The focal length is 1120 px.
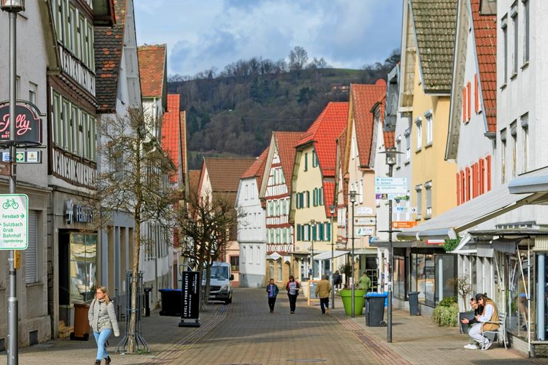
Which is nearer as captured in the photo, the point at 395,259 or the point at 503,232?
the point at 503,232

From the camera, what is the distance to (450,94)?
1512 inches

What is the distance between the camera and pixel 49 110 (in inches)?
1097

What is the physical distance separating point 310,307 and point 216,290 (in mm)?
7352

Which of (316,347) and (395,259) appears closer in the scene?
(316,347)

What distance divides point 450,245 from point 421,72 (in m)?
11.0

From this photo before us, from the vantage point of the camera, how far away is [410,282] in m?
45.5

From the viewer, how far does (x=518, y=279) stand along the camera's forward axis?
23.6 m

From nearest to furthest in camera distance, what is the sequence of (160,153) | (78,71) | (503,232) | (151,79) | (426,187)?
(503,232), (160,153), (78,71), (426,187), (151,79)

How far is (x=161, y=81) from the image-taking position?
54.8 m

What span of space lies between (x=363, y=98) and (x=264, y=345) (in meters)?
37.6

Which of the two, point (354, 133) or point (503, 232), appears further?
point (354, 133)

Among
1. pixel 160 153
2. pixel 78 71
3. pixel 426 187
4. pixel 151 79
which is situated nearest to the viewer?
pixel 160 153

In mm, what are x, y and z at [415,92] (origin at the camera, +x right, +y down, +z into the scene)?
(5738, -3659, 45490)

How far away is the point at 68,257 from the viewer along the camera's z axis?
102 feet

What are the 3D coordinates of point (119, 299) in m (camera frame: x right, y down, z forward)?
(-5.53, 4.20, 40.05)

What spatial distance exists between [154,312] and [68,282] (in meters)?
15.2

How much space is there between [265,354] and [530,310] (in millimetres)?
6008

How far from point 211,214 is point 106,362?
3669cm

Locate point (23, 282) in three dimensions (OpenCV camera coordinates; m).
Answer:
(-5.68, 2.27, 25.35)

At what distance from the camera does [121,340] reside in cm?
2802

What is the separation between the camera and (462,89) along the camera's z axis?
118ft

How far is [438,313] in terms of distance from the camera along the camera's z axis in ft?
111
